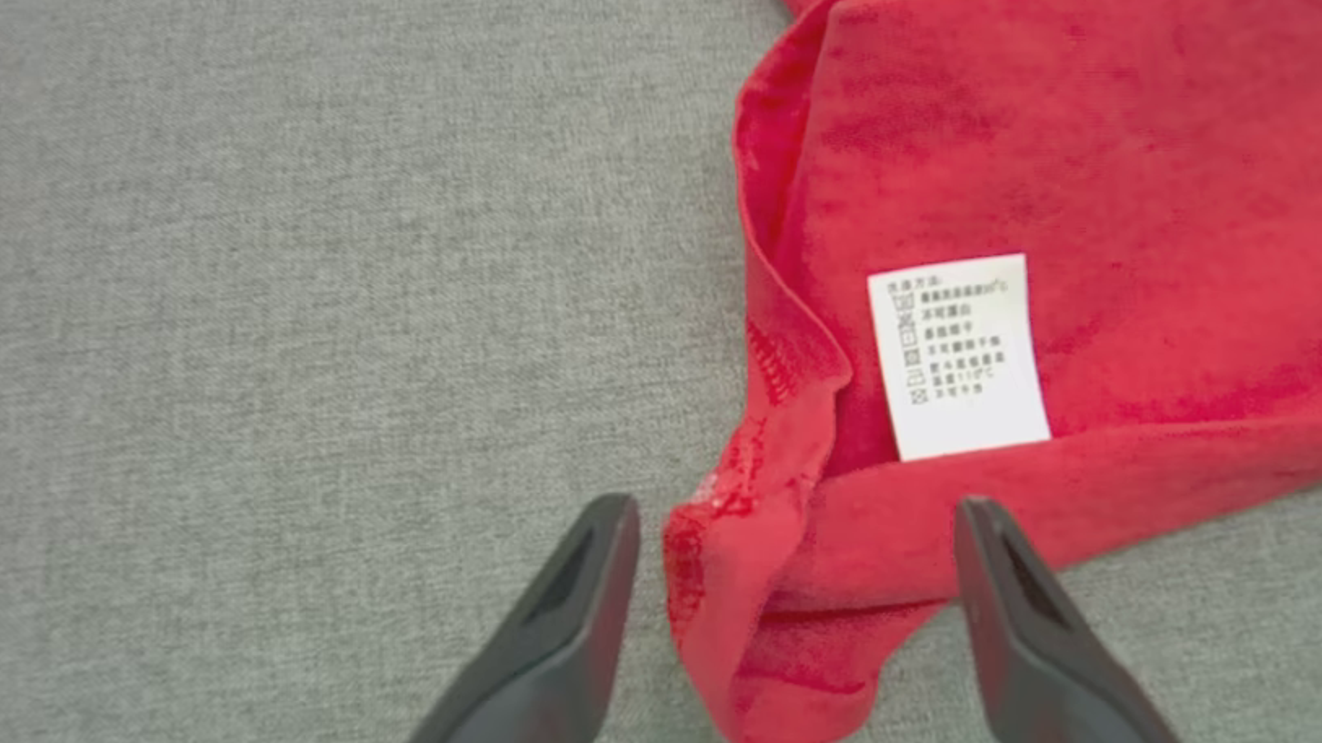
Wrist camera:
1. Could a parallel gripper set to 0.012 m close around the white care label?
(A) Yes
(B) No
(B) No
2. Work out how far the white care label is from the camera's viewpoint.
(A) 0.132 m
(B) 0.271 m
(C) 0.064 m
(A) 0.132 m
